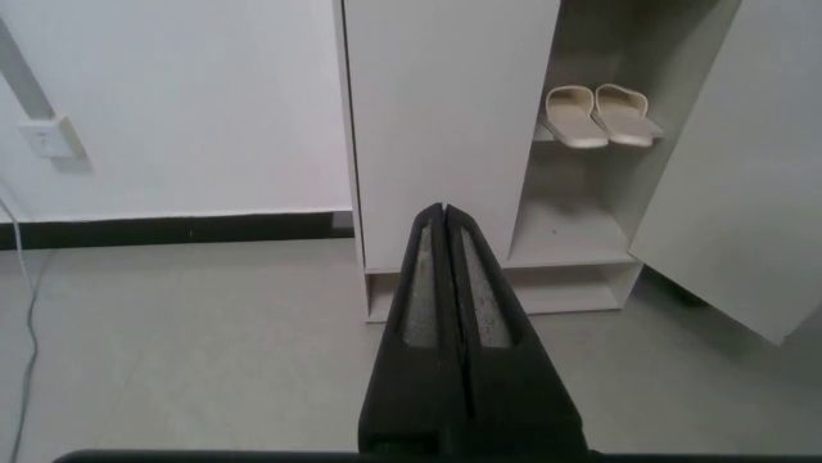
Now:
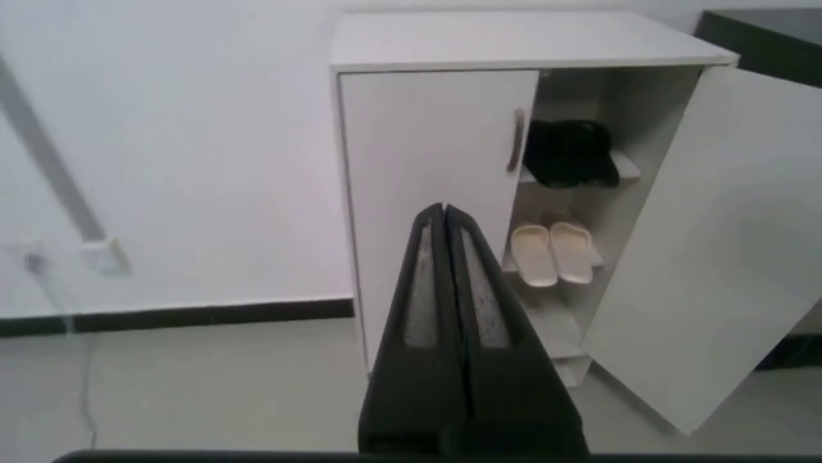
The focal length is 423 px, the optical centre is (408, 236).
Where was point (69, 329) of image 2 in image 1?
[19, 244]
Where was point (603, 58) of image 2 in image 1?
out of view
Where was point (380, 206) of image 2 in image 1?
out of view
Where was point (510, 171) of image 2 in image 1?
out of view
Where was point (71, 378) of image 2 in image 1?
[16, 294]
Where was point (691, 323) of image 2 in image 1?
[799, 173]
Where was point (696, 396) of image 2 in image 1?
[800, 282]
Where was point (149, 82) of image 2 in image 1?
out of view
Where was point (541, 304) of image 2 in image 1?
[574, 208]
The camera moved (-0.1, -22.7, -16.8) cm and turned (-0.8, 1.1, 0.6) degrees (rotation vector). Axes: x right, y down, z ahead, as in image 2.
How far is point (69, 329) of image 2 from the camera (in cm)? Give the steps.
In image 1: (19, 244)
Lens distortion: small
Without the rotation = (19, 244) rotated by (0.8, -1.1, -0.6) degrees = (4, 242)
Disparity in y = 242 − 329 = -87 px
Pixels from centre = 242 − 236 = 6 px
Depth = (focal length × move down − pixels from centre × move ahead) / disparity = (423 × (-22.7) − 6 × (-16.8)) / (-87) = (-9602.1 − (-100.8)) / (-87) = -9501.3 / (-87) = 109.2 cm
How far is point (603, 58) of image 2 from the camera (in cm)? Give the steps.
In image 1: out of view, so can't triangulate
Estimated depth ≈ 49.0 cm
